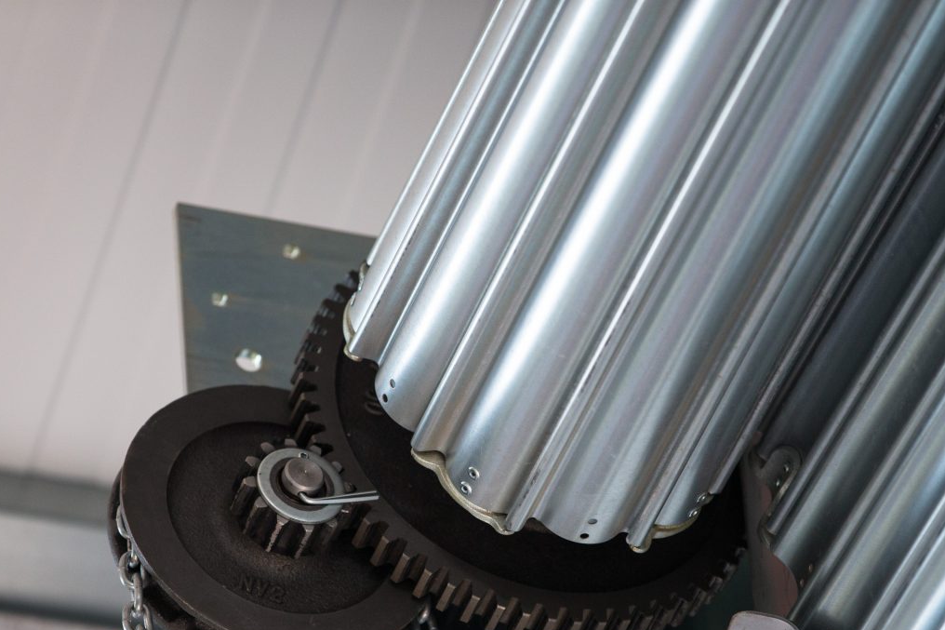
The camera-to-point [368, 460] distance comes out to 1.65 metres.
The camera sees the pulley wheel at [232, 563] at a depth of 1.61 metres.
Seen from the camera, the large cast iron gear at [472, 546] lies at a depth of 1.63 metres.
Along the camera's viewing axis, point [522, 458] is 1.55 metres out.
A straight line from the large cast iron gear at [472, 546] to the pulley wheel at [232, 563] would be 0.18 metres long.
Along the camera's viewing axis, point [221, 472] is 1.65 metres out.
